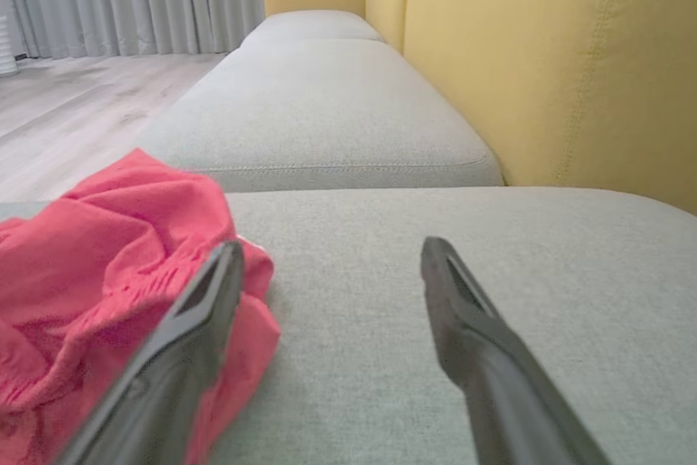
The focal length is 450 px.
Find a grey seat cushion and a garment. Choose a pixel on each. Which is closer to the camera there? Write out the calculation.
Grey seat cushion: pixel (311, 115), depth: about 68.2 cm
Garment: pixel (10, 327), depth: about 16.4 cm
Depths: 16.4 < 68.2
Answer: garment
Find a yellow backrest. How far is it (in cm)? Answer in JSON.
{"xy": [625, 6], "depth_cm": 45.9}
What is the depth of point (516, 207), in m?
0.40
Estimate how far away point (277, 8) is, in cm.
265.1
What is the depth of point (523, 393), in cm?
6.4
